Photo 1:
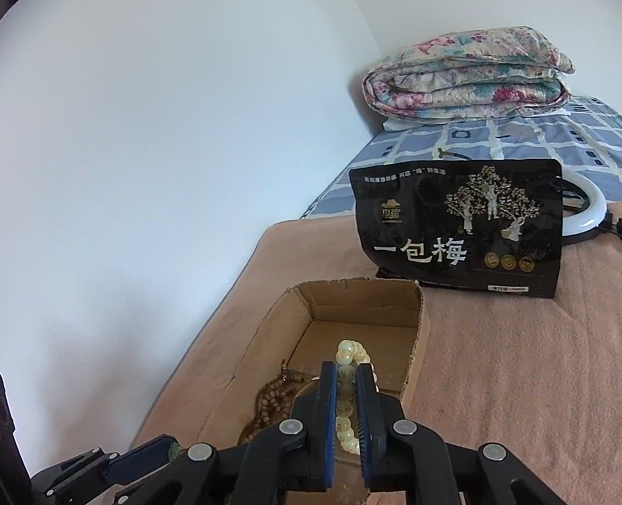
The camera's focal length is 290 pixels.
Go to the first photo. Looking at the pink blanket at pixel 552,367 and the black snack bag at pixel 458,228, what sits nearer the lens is the pink blanket.
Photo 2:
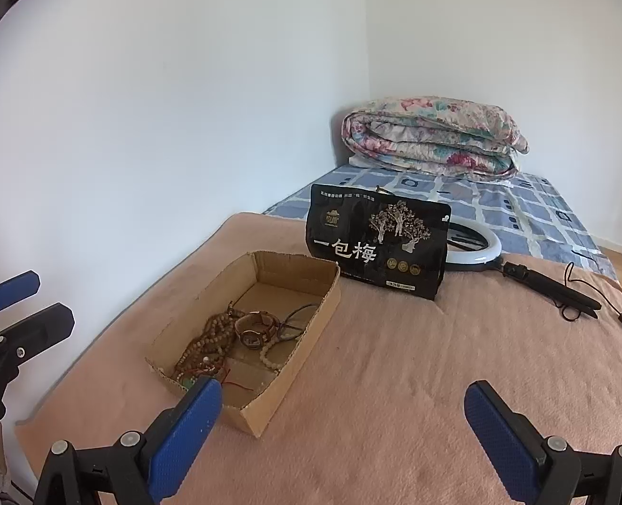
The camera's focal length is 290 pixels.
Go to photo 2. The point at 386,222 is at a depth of 17.2 inches.
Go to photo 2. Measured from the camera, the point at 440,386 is 11.5 inches away.
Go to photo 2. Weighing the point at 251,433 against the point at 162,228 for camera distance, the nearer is the point at 251,433.
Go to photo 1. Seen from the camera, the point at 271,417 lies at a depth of 10.6 inches.
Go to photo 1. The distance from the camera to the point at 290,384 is 11.9 inches.
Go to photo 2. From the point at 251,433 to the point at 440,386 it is 8.7 inches.
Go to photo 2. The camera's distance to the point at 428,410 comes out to 10.5 inches.
